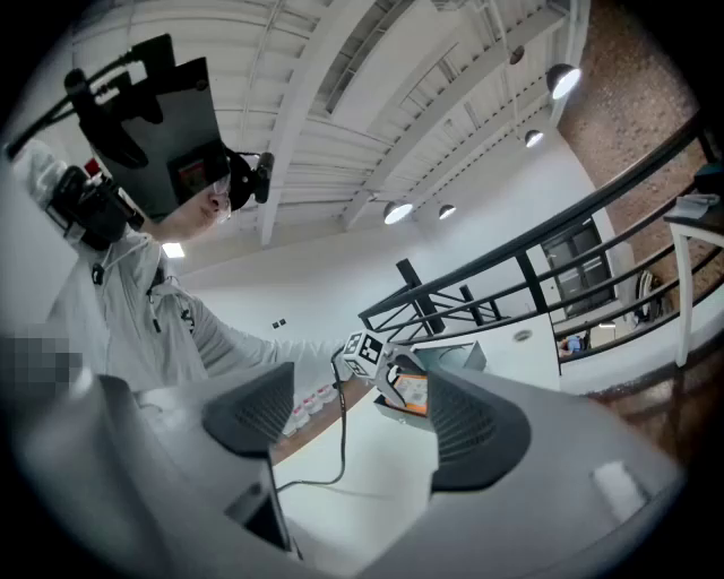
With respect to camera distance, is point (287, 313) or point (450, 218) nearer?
point (287, 313)

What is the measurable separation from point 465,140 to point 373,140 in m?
2.440

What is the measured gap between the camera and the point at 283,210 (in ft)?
8.598

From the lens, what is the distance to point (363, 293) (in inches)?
132.59

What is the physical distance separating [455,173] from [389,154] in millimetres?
2778

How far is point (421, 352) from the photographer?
1.760ft

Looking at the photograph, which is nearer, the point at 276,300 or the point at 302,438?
the point at 302,438

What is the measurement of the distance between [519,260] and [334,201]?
3.265 metres

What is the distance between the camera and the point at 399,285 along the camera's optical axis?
392.2 cm

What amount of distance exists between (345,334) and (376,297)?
1006 millimetres

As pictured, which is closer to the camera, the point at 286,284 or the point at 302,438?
the point at 302,438

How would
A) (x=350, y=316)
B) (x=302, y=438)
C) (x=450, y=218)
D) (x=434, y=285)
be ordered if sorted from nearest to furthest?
(x=434, y=285)
(x=302, y=438)
(x=350, y=316)
(x=450, y=218)

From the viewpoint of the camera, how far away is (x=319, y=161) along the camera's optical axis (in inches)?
82.48

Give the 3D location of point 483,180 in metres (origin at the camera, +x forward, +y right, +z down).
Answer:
(3.625, 3.287, -2.906)

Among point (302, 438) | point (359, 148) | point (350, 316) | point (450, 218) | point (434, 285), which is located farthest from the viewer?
point (450, 218)

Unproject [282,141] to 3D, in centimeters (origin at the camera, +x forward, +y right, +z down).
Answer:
(130.0, -80.0, -144.5)

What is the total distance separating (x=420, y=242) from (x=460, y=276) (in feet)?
14.553

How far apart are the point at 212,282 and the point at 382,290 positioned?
312.6 centimetres

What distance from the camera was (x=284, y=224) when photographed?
2.995m

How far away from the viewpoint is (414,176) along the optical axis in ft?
11.664

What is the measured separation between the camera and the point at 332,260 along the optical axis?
326.8 cm

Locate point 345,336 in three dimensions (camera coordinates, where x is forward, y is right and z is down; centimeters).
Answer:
(288.1, -29.7, 85.8)

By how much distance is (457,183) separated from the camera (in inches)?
163.40
